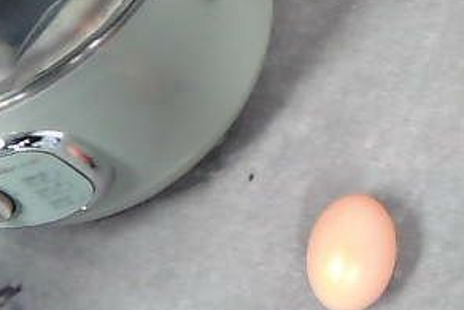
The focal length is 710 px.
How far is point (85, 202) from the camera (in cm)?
35.4
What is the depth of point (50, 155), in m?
0.319
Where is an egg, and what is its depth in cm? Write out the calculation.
Pixel: (351, 240)
Edge pixels: (307, 253), (396, 253)
Size in the image = 396 − 307 = 89 px
Actual size ≈ 4.2 cm
Depth = focal length × actual size / size in the image = 710 × 4.2 / 89 = 33.5 cm
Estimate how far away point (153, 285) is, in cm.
39.4
